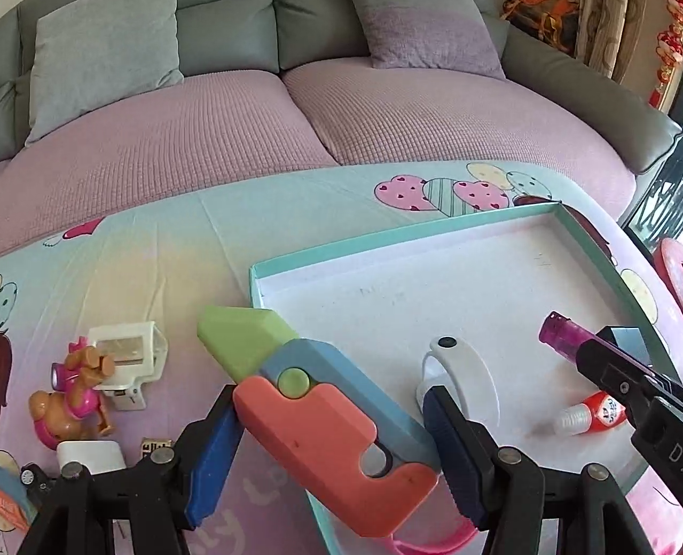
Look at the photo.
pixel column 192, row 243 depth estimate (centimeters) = 24.6
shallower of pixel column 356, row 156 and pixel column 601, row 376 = pixel column 601, row 376
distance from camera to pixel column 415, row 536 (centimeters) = 12.7
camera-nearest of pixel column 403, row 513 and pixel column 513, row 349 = pixel column 403, row 513
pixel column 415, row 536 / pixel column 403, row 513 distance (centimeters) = 7.7
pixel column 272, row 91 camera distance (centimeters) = 54.2
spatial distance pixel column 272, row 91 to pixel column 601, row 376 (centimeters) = 63.6
